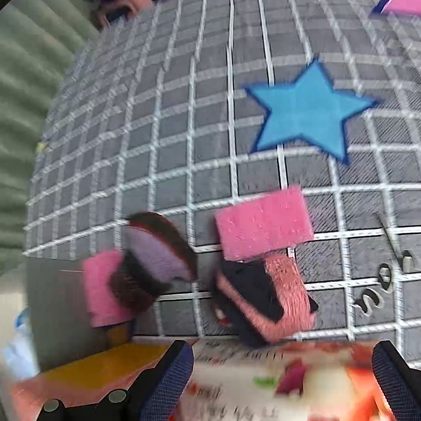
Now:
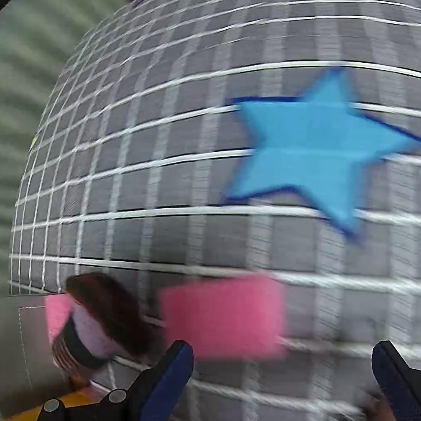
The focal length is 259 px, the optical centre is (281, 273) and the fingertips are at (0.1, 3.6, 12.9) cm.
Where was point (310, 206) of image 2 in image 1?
[313, 146]
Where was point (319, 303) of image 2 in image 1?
[335, 205]
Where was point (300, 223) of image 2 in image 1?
[309, 157]
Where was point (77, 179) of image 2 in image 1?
[108, 162]
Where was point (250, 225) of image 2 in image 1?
[272, 163]
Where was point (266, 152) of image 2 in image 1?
[275, 117]
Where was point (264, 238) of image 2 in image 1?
[285, 169]
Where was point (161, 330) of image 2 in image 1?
[213, 253]
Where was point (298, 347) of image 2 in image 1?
[327, 238]
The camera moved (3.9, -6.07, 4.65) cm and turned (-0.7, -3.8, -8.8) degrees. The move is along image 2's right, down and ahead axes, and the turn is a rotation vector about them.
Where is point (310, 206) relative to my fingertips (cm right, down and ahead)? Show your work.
Same point in image 1: (313, 146)
Lens distortion: too large to triangulate
Estimated depth ≈ 13.6 cm
Right of the camera = (x − centre x) × depth / focal length = (310 − 281) × 13.6 / 259 = 1.5 cm
Down from the camera = (y − centre y) × depth / focal length = (206 − 273) × 13.6 / 259 = -3.5 cm
From the fingertips = (right, down, depth) − fingertips = (1.5, -3.5, 13.6) − (0.1, 3.6, 12.9) = (1.4, -7.1, 0.7) cm
Between the fingers? no
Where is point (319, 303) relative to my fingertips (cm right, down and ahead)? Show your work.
Same point in image 1: (335, 205)
Lens distortion: small
With the camera's turn undone = (335, 205) rotated by (0.7, 3.8, 8.8) degrees = (364, 211)
Disparity in y = 211 − 303 = -92 px
Pixels from centre = 211 − 273 = -62 px
Depth = (focal length × move down − pixels from centre × move ahead) / disparity = (259 × (-6.07) − (-62) × 4.65) / (-92) = (-1572.13 − (-288.3)) / (-92) = -1283.83 / (-92) = 14.0 cm
Right of the camera = (x − centre x) × depth / focal length = (319 − 281) × 14.0 / 259 = 2.1 cm
Down from the camera = (y − centre y) × depth / focal length = (303 − 273) × 14.0 / 259 = 1.6 cm
From the fingertips = (right, down, depth) − fingertips = (2.1, 1.6, 14.0) − (0.1, 3.6, 12.9) = (2.0, -2.0, 1.1) cm
Between the fingers? maybe
